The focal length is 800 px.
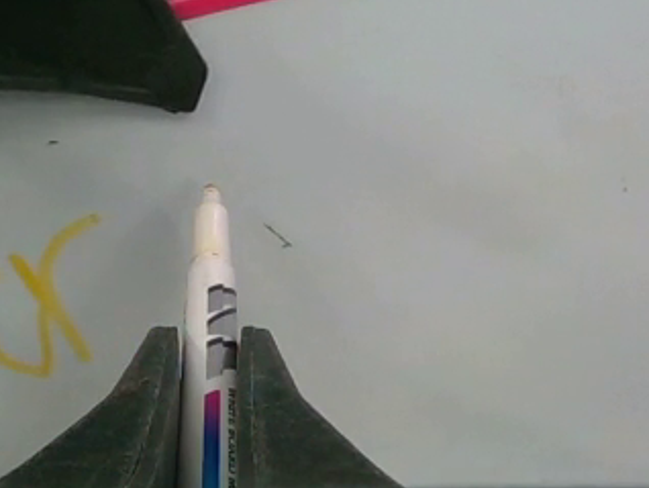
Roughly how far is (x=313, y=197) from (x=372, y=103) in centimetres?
2.9

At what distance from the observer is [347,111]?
20.1cm

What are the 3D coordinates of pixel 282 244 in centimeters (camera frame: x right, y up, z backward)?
(-1.2, 0.0, -21.5)

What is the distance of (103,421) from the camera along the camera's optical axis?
0.321ft

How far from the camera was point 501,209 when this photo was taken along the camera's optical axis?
23.1cm

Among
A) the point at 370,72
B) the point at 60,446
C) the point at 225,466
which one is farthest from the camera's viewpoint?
the point at 370,72

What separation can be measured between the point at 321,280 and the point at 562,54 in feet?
0.28

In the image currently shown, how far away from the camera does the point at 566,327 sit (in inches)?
10.30

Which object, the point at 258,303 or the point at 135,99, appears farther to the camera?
the point at 258,303

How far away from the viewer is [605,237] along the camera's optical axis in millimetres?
247

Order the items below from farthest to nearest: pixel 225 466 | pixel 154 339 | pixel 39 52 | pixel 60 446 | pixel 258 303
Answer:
pixel 258 303 → pixel 39 52 → pixel 154 339 → pixel 225 466 → pixel 60 446

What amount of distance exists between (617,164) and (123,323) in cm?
14.5

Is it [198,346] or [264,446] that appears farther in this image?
[198,346]

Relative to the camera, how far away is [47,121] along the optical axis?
0.18 meters

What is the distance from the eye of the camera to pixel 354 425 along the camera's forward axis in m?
0.26

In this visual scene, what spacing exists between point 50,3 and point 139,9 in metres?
0.02

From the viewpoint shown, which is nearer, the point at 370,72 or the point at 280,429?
the point at 280,429

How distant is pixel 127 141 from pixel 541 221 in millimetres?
121

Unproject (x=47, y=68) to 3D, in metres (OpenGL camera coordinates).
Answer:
(-0.058, 0.037, -0.165)

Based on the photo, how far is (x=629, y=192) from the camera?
0.792 feet

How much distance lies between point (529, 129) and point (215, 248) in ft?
0.33

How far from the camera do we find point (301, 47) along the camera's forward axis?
189 millimetres

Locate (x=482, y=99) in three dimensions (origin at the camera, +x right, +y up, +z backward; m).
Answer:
(0.040, 0.037, -0.211)
